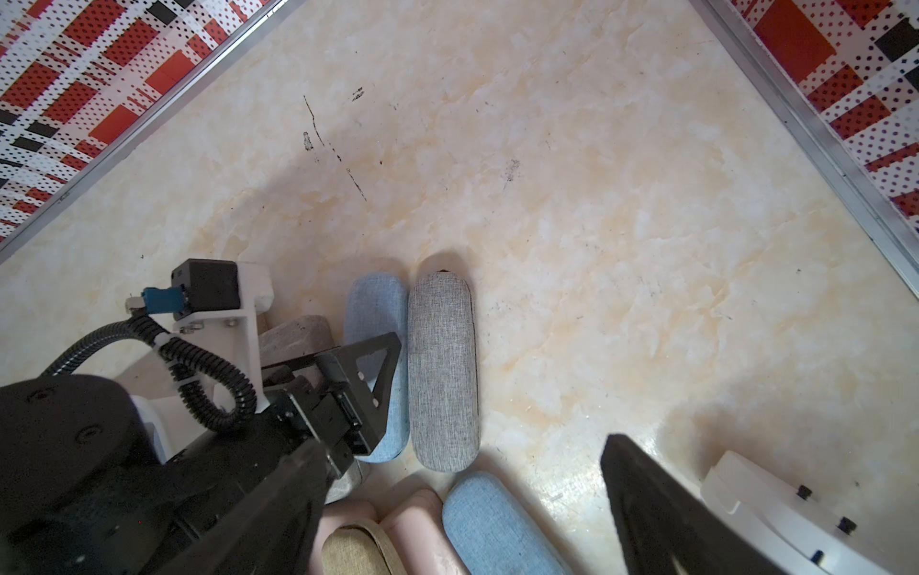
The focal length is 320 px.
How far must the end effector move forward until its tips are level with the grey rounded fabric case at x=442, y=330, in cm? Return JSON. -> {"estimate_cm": 17.8}
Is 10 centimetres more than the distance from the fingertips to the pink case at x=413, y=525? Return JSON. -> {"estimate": false}
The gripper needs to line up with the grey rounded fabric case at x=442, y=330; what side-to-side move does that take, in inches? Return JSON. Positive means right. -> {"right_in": -0.8}
